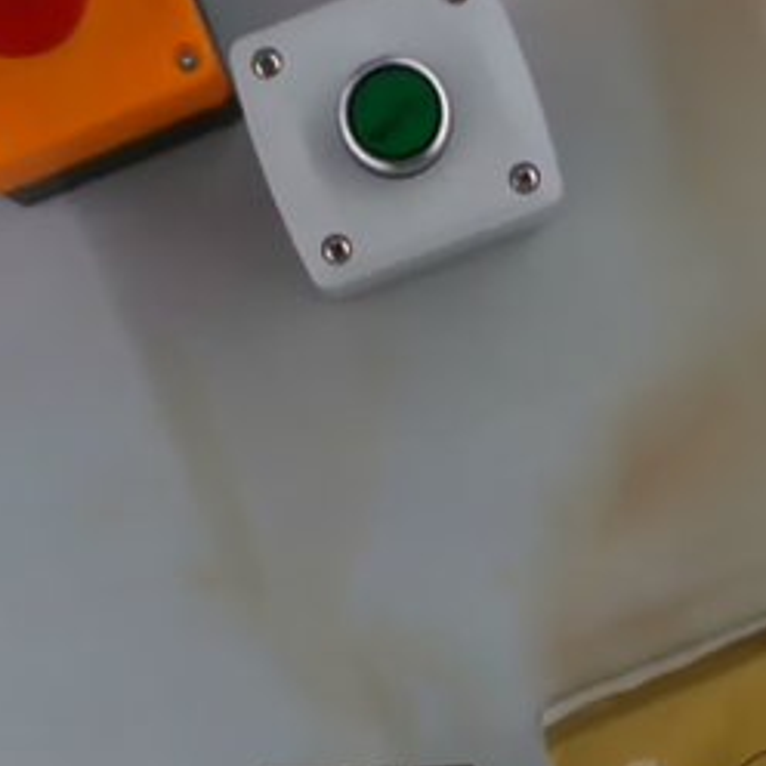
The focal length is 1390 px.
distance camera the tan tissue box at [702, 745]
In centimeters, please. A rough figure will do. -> about 40 cm
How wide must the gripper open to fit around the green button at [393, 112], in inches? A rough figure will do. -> about 1 in
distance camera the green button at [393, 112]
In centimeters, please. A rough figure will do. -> about 36 cm
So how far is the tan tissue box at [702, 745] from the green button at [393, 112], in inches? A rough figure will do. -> about 8 in
